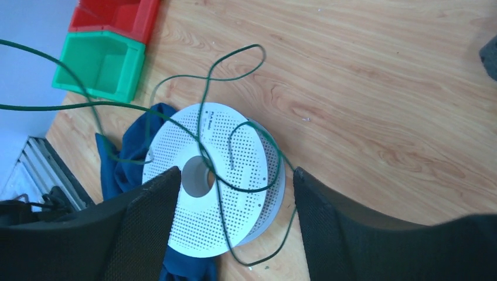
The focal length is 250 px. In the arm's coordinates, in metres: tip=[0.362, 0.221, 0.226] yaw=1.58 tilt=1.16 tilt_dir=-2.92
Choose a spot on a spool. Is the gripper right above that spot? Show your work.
Spool: at (258, 199)
Where the gripper would land: (309, 188)
Gap right in the image ≈ -0.045 m
Gap up in the image ≈ -0.015 m
Image right, in the arm's axes = (cos(yaw), sin(yaw)) = (cos(1.58), sin(1.58)) = (-0.009, 1.000)
Image up, in the arm's axes = (-sin(yaw), cos(yaw)) = (-1.000, -0.009)
Move = gap right × image right + gap up × image up = -0.045 × (-0.009, 1.000) + (-0.015) × (-1.000, -0.009) = (0.015, -0.045) m
New position = tip + move = (0.362, 0.221) + (0.015, -0.045) = (0.377, 0.176) m
Length of the move = √(0.015² + (-0.045)²) = 0.047 m
Lined up (within 0.02 m)? 0.047 ≥ 0.02, so no
